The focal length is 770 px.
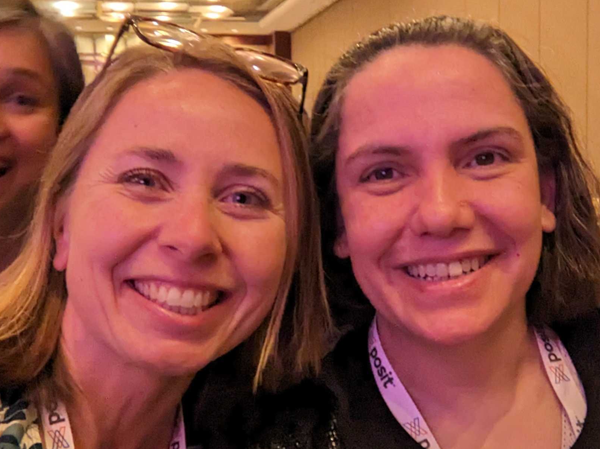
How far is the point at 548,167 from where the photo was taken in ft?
4.61

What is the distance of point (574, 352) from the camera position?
1.37 m

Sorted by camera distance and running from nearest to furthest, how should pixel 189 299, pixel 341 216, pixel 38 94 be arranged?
pixel 189 299, pixel 341 216, pixel 38 94

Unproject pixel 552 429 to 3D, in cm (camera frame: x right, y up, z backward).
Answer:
(43, -35, -129)

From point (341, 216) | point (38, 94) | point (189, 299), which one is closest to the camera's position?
point (189, 299)

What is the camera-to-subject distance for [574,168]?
1417 mm

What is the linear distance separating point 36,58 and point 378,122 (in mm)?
815

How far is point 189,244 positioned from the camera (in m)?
1.10

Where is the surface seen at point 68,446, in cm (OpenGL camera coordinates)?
(-34, -33, -115)

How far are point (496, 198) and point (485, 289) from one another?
0.14 m

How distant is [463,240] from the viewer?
1.20m

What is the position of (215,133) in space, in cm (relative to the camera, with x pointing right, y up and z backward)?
(-12, 13, -116)

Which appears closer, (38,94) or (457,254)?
(457,254)

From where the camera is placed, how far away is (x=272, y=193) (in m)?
1.20

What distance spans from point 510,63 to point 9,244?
3.74 ft

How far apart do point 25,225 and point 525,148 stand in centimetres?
97

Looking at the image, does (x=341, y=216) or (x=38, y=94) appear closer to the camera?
(x=341, y=216)

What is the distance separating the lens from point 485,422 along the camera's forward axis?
1.29 meters

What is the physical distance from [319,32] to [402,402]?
17519 millimetres

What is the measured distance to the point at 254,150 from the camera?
46.6 inches

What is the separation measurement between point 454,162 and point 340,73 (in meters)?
0.29

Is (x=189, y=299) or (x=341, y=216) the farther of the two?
(x=341, y=216)

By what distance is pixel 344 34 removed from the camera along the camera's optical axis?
1591cm
